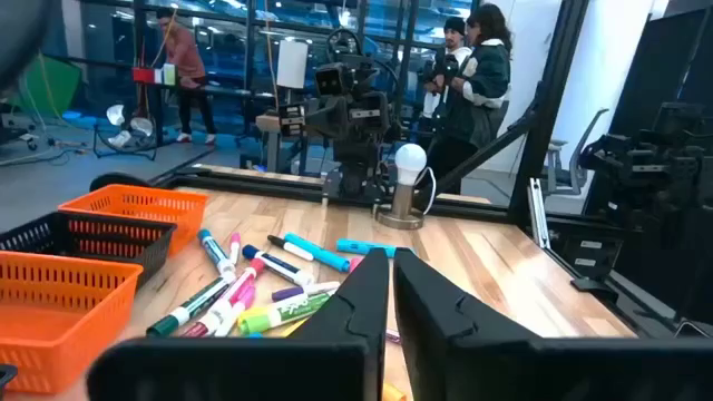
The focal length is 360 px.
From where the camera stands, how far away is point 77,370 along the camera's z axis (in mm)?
277

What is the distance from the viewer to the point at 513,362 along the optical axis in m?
0.041

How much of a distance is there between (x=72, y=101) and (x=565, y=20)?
4.971m

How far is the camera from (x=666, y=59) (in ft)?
7.469

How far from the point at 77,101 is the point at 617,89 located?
17.341ft

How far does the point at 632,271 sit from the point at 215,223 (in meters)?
2.793

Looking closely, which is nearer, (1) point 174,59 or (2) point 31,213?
(2) point 31,213

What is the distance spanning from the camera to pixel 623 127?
101.03 inches

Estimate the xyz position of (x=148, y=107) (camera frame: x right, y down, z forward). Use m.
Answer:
(-2.266, -1.039, 3.859)

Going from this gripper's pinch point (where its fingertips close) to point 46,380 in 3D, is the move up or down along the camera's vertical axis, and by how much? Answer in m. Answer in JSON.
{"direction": "down", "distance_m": 0.111}

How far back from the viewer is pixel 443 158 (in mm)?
2099

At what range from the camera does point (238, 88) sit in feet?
12.824

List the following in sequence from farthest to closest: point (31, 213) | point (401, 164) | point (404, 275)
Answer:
point (31, 213), point (401, 164), point (404, 275)

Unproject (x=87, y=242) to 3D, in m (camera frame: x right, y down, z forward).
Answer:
(-0.344, 0.049, 0.452)

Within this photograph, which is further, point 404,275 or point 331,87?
point 331,87

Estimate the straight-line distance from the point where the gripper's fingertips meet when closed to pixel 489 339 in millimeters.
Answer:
53

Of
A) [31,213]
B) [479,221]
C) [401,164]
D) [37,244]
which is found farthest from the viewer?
[31,213]

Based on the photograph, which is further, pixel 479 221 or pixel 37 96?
pixel 37 96

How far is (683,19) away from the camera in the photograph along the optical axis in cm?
220.3

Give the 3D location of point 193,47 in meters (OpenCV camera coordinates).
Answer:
(-1.724, -1.630, 3.727)

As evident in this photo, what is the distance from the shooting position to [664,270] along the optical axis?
2.192m

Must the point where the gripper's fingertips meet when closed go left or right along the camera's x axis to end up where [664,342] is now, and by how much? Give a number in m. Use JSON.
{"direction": "right", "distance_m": 0.021}

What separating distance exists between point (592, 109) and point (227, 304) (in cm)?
334.0

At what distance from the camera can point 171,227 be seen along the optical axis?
44.1cm

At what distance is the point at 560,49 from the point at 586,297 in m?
0.446

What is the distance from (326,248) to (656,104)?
2751 millimetres

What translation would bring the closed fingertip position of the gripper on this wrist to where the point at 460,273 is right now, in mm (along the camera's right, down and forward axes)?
(141, 84, 426)
